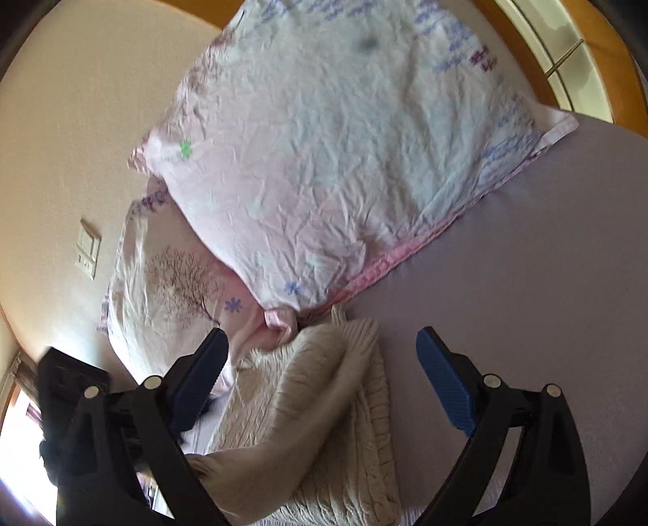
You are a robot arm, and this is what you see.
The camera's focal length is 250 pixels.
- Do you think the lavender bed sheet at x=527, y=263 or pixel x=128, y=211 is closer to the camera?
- The lavender bed sheet at x=527, y=263
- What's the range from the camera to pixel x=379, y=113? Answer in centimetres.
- 15.9 cm
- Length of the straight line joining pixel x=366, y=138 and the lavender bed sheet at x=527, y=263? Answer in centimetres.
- 15.7 cm
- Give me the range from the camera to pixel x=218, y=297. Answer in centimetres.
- 33.3 cm
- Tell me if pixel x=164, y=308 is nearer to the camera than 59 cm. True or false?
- True
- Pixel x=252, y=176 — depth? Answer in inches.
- 8.0 in
